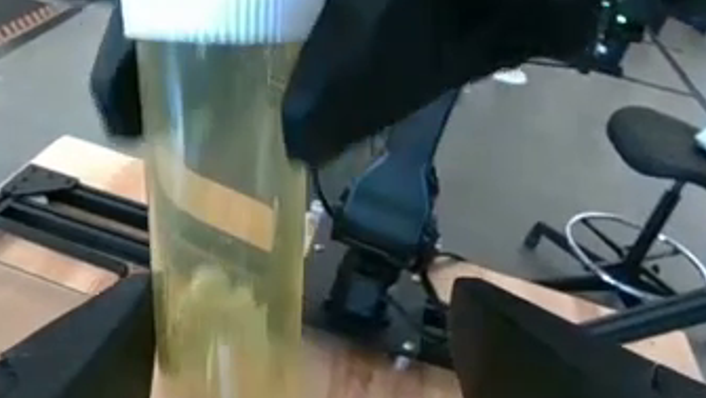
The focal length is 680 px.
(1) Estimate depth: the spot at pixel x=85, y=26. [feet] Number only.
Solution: 10.6
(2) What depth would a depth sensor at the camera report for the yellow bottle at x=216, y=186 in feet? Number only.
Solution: 0.3
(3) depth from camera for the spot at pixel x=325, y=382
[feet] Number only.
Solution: 2.0
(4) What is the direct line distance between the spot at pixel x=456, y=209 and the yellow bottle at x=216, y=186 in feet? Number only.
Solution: 8.1
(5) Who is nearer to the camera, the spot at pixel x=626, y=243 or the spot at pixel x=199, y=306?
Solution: spot at pixel x=199, y=306
